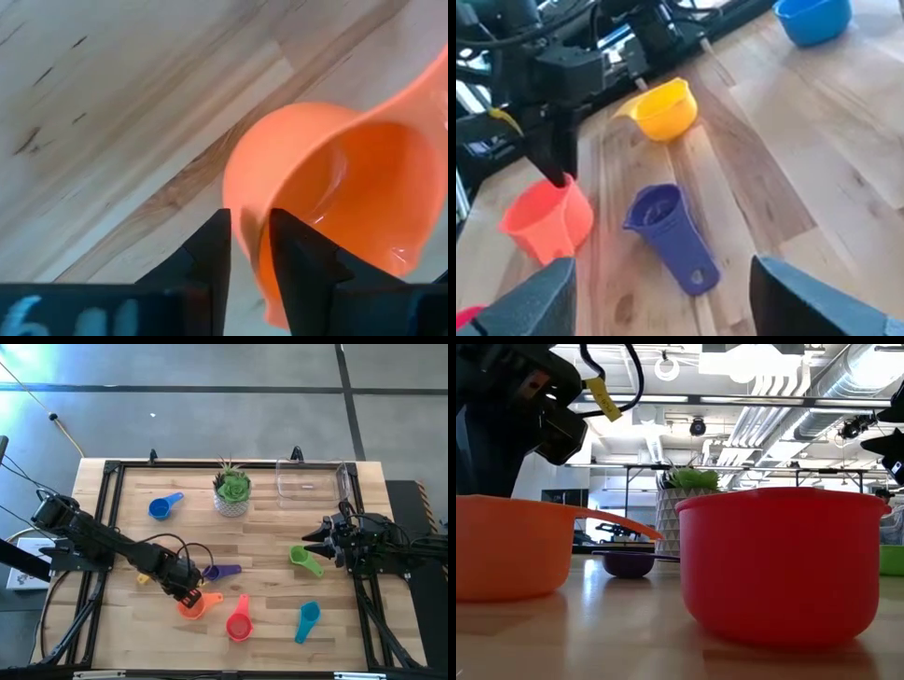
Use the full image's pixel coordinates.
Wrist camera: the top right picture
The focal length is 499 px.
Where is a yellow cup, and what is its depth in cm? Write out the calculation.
Pixel: (664, 109)
Opposite edges: (637, 126), (695, 98)
Size in pixels = sqrt((695 - 637)^2 + (126 - 98)^2) = 64 px
Actual size ≈ 7.1 cm
Depth = focal length * actual size / size in pixels = 499 * 7.1 / 64 = 55.4 cm
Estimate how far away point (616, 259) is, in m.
0.439
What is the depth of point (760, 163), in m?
0.429
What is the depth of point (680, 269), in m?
0.364
